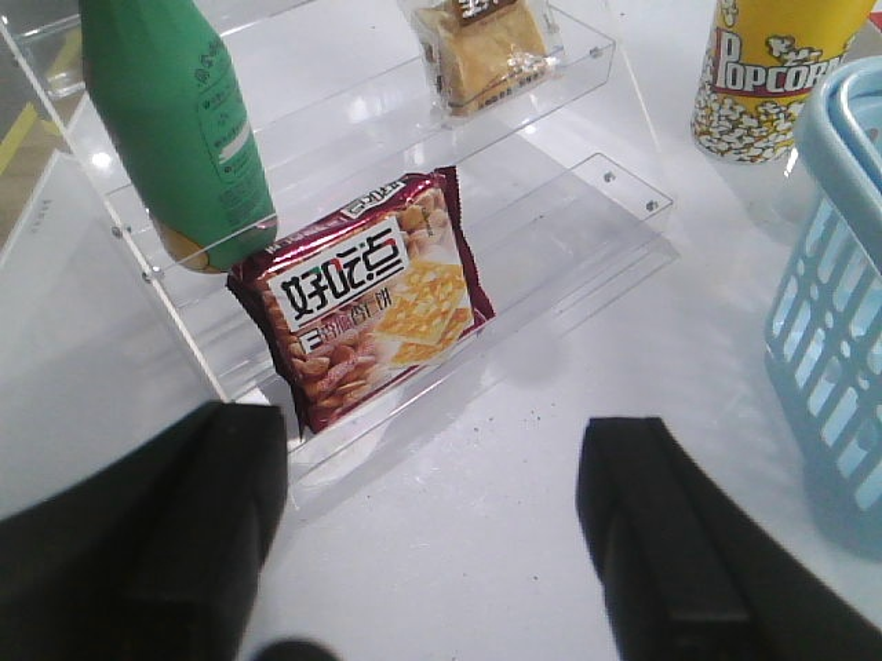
### Which side of the green bottle at (157, 65), left or right in the camera view, faces away from the popcorn cup?
Left.

### Switching this landscape shot to portrait by rotating it 90 degrees to the left, is the green bottle at (157, 65) above or below the popcorn cup?
Below.

### If the only one of the popcorn cup and the green bottle at (157, 65) left unmoved is the one nearest the lens, is the green bottle at (157, 65) left unmoved?
Yes.

### Does the popcorn cup fall short of being as far from the camera as the green bottle at (157, 65)?
No.

